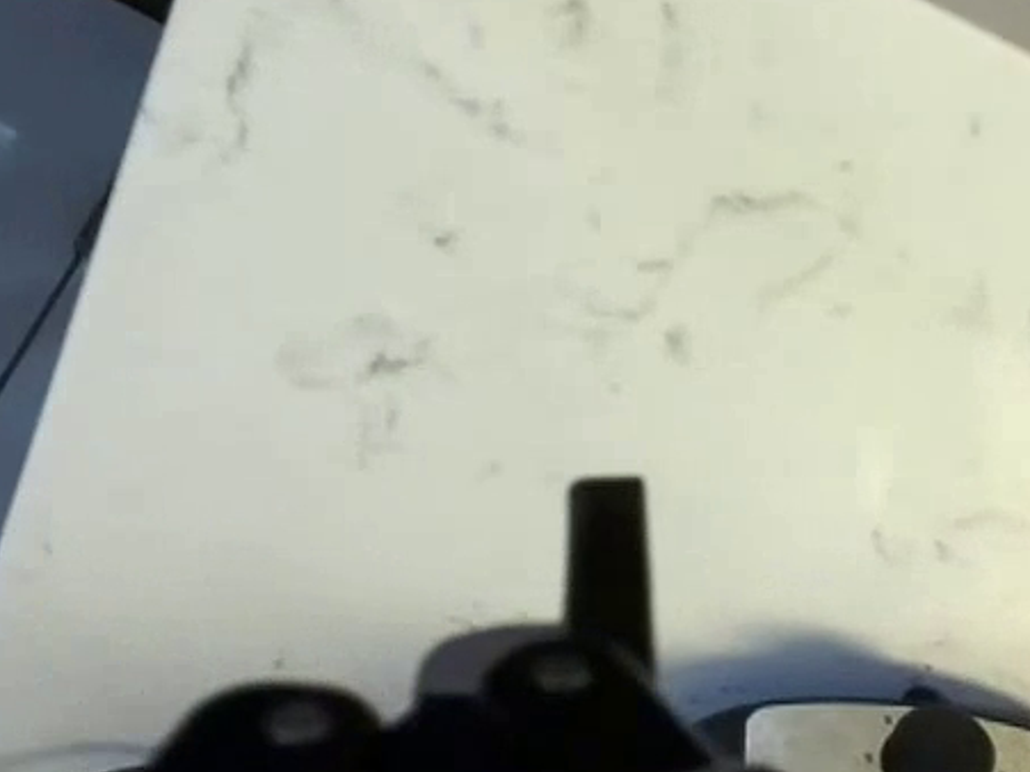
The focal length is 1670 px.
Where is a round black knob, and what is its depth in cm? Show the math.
Pixel: (937, 750)
Opposite edges: (880, 752), (993, 768)
Apparent span = sqrt((993 - 880)^2 + (768 - 752)^2) = 114 px
Real span: about 2.9 cm
Distance from the camera = focal length * real span / apparent span = 1670 * 2.9 / 114 = 42.5 cm
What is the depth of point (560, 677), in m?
0.122
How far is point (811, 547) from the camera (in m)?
0.451
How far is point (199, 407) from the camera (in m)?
0.441
